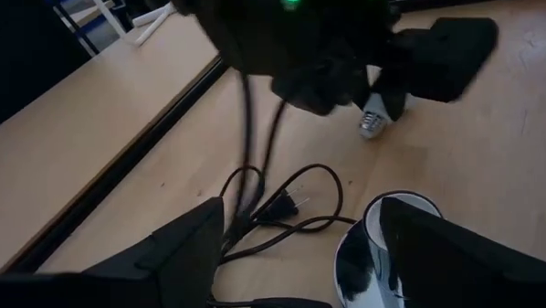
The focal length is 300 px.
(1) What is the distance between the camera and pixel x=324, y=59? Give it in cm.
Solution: 19.3
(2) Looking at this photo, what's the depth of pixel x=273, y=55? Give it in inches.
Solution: 6.6
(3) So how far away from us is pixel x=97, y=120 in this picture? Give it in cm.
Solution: 63.4
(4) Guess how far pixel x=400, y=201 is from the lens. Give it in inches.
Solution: 3.9
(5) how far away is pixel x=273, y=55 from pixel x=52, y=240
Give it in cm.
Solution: 39.3
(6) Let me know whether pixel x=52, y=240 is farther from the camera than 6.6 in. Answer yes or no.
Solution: yes
